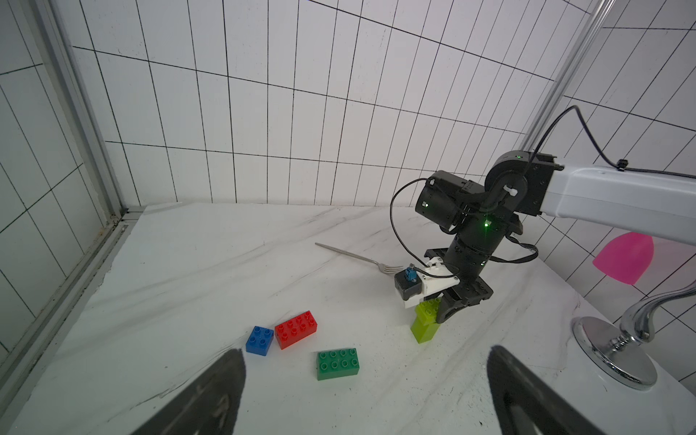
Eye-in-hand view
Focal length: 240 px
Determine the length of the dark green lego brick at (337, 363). Maybe 2.5 inches.
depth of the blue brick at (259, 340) I'd estimate 14.4 inches.
